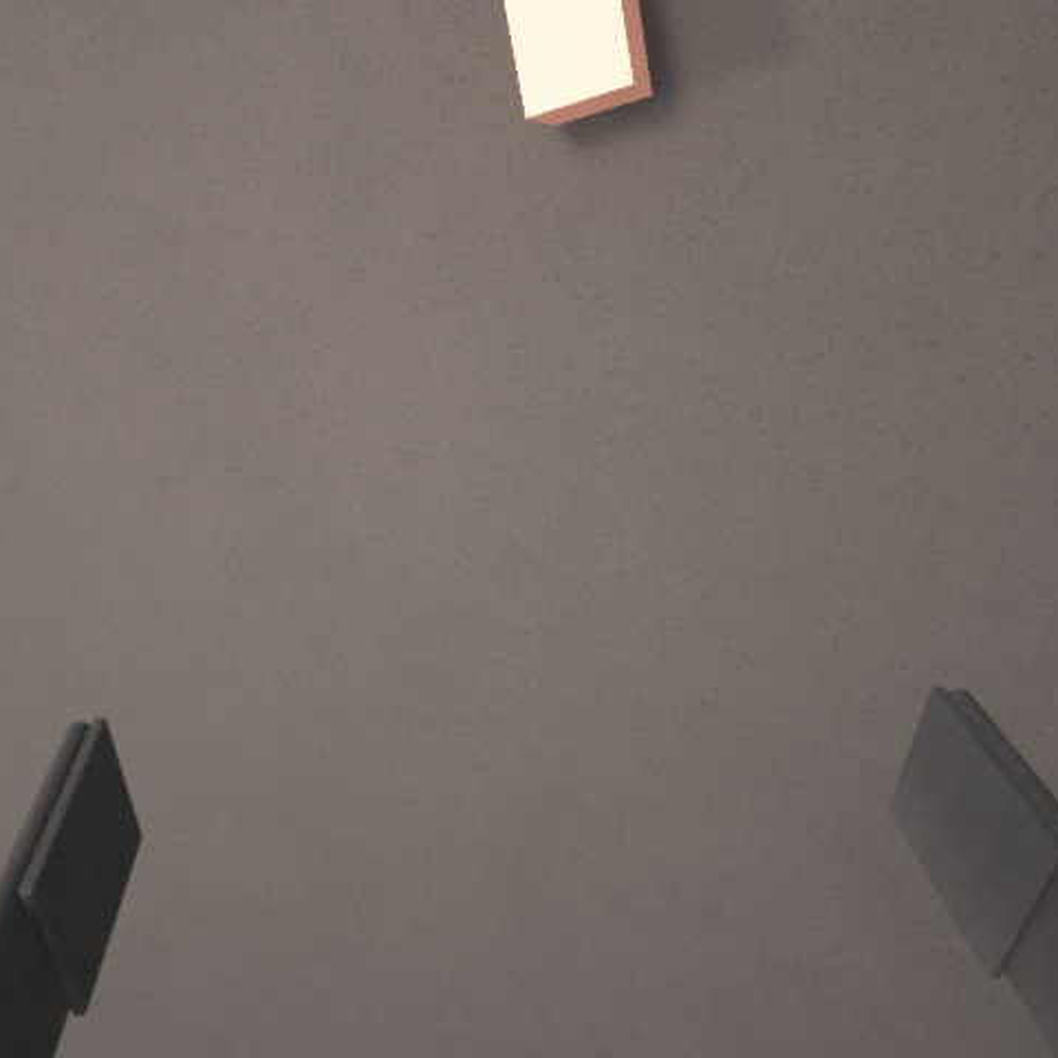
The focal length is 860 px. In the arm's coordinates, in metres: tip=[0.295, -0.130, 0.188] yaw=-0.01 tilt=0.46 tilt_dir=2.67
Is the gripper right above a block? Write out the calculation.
Block: pixel (578, 56)
Spot straight below the gripper: (726, 370)
Offset right in the picture ≈ -0.053 m
Offset up in the picture ≈ 0.108 m
Picture right, in the arm's axes = (cos(yaw), sin(yaw)) = (cos(-0.01), sin(-0.01)) = (1.000, -0.010)
Picture up, in the arm's axes = (-sin(yaw), cos(yaw)) = (0.010, 1.000)
Move = offset right · picture right + offset up · picture up = -0.053 · (1.000, -0.010) + 0.108 · (0.010, 1.000) = (-0.052, 0.109) m
Target = tip + move = (0.295, -0.130) + (-0.052, 0.109) = (0.243, -0.021) m
Length of the move = √((-0.052)² + 0.109²) = 0.121 m
Lined up (within 0.02 m)? 0.121 ≥ 0.02, so no
